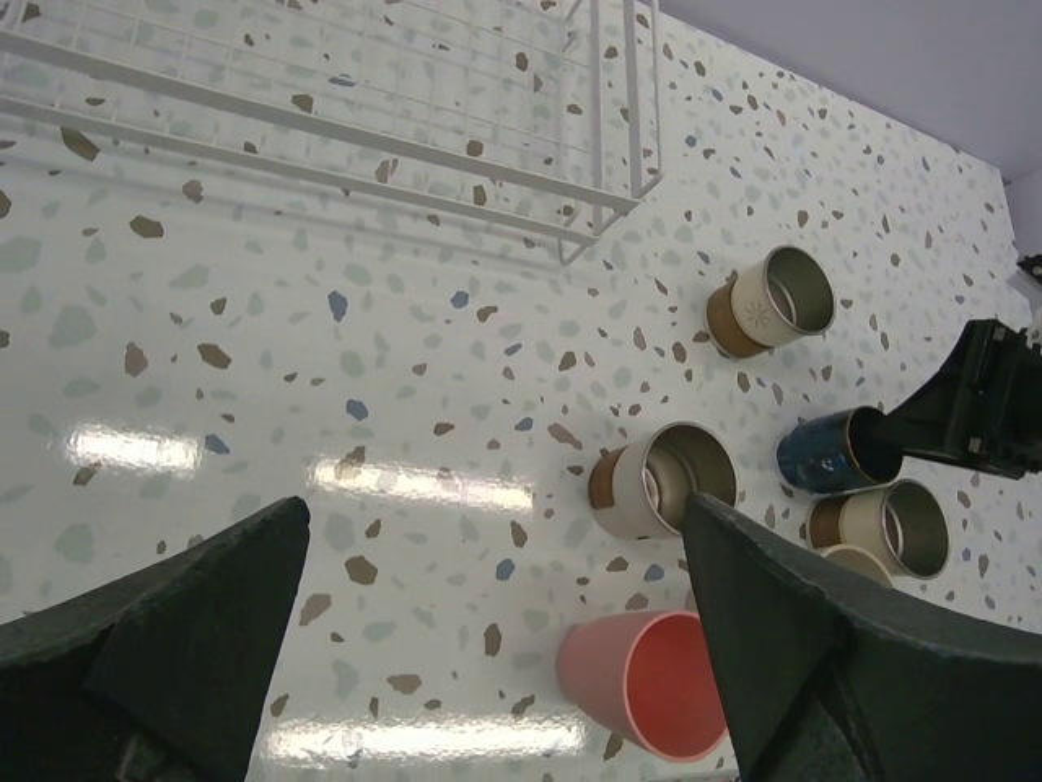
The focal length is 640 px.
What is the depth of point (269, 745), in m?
0.350
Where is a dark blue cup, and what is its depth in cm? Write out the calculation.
Pixel: (831, 455)
Endpoints: (781, 468), (882, 443)
Size in pixels = √((882 − 781)² + (468 − 443)²) = 104 px
Actual size ≈ 8.2 cm
Distance from the camera = focal length × actual size ÷ size in pixels = 640 × 8.2 ÷ 104 = 50.5 cm
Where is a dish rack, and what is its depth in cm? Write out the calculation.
Pixel: (505, 113)
Endpoints: (82, 131), (658, 131)
Size in pixels = 658 − 82 = 576 px
Actual size ≈ 46.3 cm
Distance from the camera = focal length × actual size ÷ size in pixels = 640 × 46.3 ÷ 576 = 51.4 cm
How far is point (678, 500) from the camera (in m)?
0.472
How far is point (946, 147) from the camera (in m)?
0.827
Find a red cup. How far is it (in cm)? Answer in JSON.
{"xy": [663, 712], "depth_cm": 38.2}
